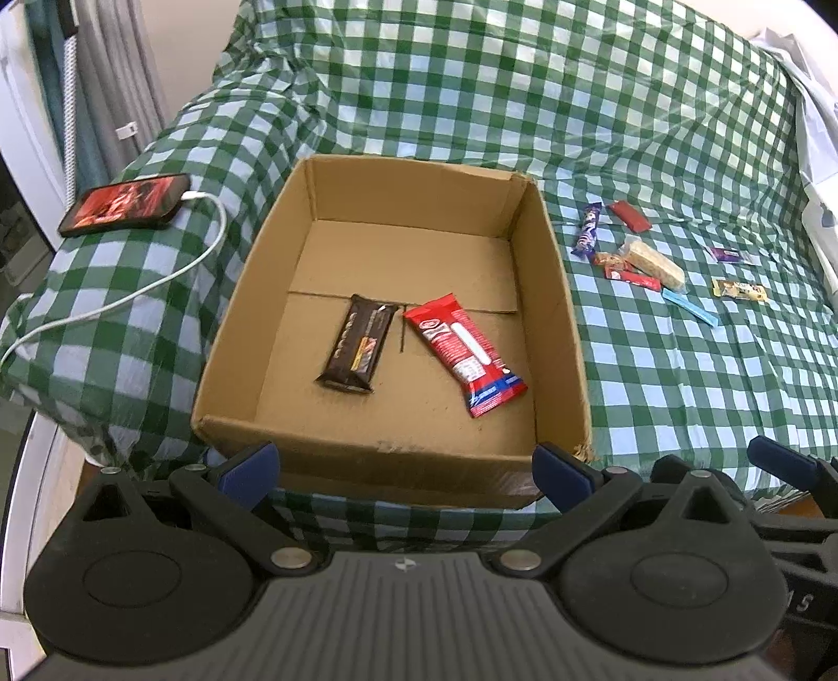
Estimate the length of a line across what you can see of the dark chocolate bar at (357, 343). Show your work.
Actual span ≈ 4.5 cm
Edge pixels: (337, 337), (381, 352)
Apparent span = sqrt((381 - 337)^2 + (352 - 337)^2) = 46 px
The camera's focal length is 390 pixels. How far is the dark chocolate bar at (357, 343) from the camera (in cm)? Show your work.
Distance from the camera = focal length * actual span / apparent span = 390 * 4.5 / 46 = 38.2 cm
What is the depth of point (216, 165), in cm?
37.9
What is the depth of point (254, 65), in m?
0.51
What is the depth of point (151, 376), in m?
0.27
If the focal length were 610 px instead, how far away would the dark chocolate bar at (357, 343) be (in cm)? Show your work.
Distance from the camera = focal length * actual span / apparent span = 610 * 4.5 / 46 = 59.7 cm
